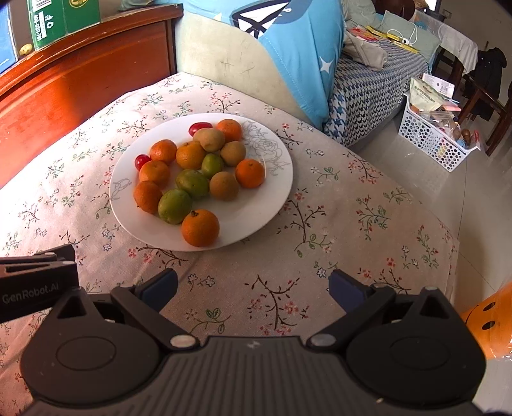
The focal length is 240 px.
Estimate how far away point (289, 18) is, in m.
0.222
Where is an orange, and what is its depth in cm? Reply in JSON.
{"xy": [200, 226], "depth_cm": 18.2}
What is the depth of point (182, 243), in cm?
19.9
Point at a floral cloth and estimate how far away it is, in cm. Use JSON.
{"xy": [345, 217], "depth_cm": 23.7}
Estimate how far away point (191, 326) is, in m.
0.171
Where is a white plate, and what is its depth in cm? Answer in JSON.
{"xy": [240, 217], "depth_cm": 22.0}
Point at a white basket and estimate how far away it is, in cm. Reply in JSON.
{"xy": [429, 139], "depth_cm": 83.4}
